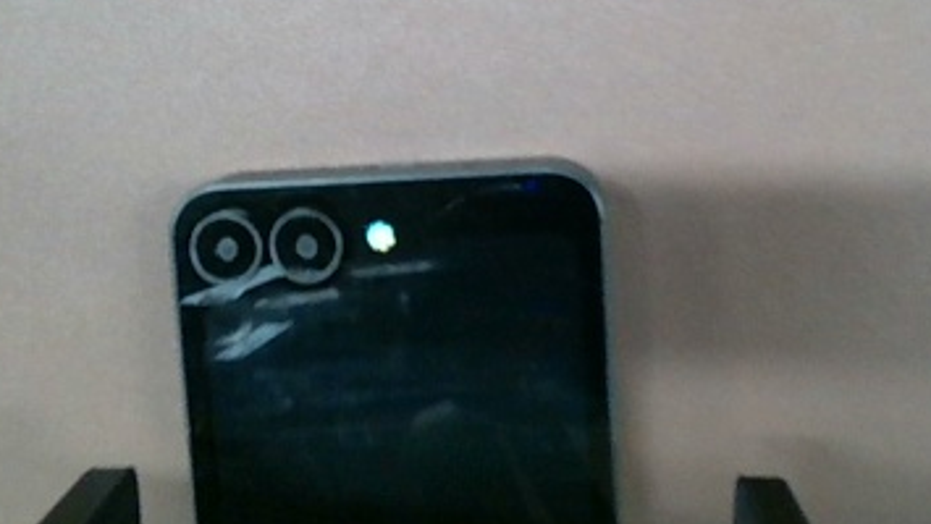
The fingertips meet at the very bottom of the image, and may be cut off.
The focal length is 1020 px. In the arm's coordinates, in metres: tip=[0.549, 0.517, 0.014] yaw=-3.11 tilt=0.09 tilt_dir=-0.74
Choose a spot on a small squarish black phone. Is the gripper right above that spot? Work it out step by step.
Small squarish black phone: pixel (397, 404)
Where the gripper would land: (451, 484)
Error right in the picture ≈ -0.009 m
Error up in the picture ≈ 0.014 m
Picture right, in the arm's axes = (cos(yaw), sin(yaw)) = (cos(-3.11), sin(-3.11)) = (-1.000, -0.032)
Picture up, in the arm's axes = (-sin(yaw), cos(yaw)) = (0.032, -1.000)
Move = error right * picture right + error up * picture up = -0.009 * (-1.000, -0.032) + 0.014 * (0.032, -1.000) = (0.009, -0.014) m
Target = tip + move = (0.549, 0.517) + (0.009, -0.014) = (0.558, 0.503) m
Distance to move = sqrt(0.009^2 + (-0.014)^2) = 0.017 m
Lined up (within 0.02 m)? 0.017 < 0.02, so yes
